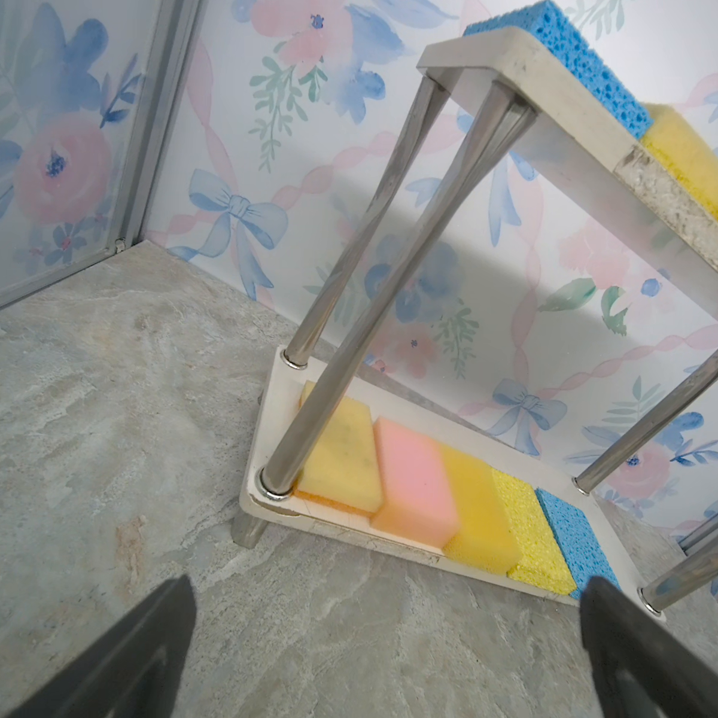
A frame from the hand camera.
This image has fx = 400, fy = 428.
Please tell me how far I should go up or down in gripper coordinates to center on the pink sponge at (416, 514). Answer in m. 0.154 meters down
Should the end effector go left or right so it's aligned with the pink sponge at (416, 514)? right
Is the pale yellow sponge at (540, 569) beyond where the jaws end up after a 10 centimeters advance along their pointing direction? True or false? true
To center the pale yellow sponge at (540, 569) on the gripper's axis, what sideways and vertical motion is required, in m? 0.147 meters right; 0.235 meters down
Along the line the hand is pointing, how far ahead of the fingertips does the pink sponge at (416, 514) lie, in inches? 7.0 inches
